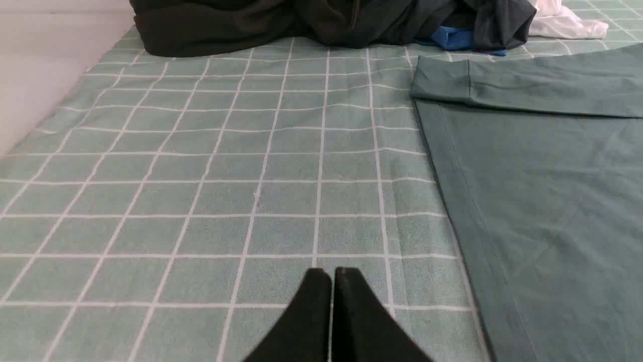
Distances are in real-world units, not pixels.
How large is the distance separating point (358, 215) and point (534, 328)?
0.437 feet

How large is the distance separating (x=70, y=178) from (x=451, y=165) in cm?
31.7

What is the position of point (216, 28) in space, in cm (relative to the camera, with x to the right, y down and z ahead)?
(-13.1, -19.2, 55.3)

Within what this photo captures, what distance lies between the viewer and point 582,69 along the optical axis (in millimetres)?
504

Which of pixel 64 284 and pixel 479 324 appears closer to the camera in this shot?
pixel 479 324

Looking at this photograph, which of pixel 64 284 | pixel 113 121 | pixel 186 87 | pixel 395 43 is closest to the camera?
pixel 64 284

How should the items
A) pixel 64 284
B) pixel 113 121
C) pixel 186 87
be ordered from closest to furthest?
pixel 64 284, pixel 113 121, pixel 186 87

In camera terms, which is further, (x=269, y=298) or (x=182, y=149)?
(x=182, y=149)

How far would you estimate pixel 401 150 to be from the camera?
1.299 ft

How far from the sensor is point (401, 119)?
437 mm

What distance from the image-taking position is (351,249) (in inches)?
12.05

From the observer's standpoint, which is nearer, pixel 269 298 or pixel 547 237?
pixel 269 298

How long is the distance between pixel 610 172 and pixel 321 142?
0.236 metres

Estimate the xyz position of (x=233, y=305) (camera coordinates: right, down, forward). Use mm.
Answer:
(-55, 72, 274)

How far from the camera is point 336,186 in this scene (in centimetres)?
35.8

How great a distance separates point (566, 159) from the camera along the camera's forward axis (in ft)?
1.238

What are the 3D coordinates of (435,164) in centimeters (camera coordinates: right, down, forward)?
(9.2, -1.8, 37.5)

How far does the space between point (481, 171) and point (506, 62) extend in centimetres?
21.9

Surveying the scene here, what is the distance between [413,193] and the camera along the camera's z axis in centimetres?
34.9

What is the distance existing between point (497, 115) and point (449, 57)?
13.5 cm

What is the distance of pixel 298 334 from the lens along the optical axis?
0.082 m

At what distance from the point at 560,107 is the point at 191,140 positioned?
350 mm

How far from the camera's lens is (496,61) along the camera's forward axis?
0.532 meters
